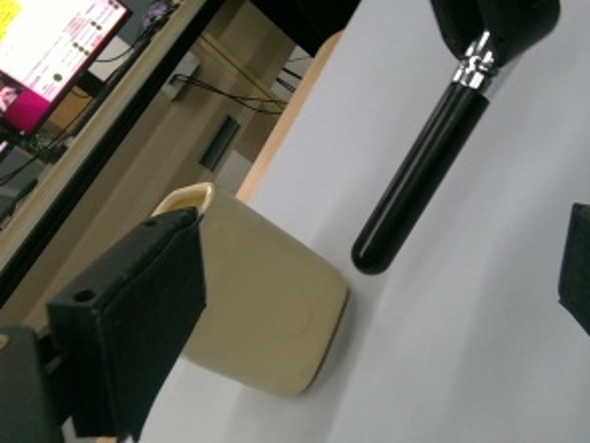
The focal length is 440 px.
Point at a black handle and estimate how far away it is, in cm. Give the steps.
Position in the image: (462, 105)
Edges: (362, 271), (471, 89)
Size in pixels = √((471 - 362)² + (271 - 89)²) = 212 px
Physical size ≈ 7.8 cm
Distance from the camera = focal length · physical size / size in pixels = 440 · 7.8 / 212 = 16.2 cm
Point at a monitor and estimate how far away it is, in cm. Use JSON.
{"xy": [13, 51], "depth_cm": 143.7}
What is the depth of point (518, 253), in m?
0.207
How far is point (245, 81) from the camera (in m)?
1.619
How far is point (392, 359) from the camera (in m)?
0.223
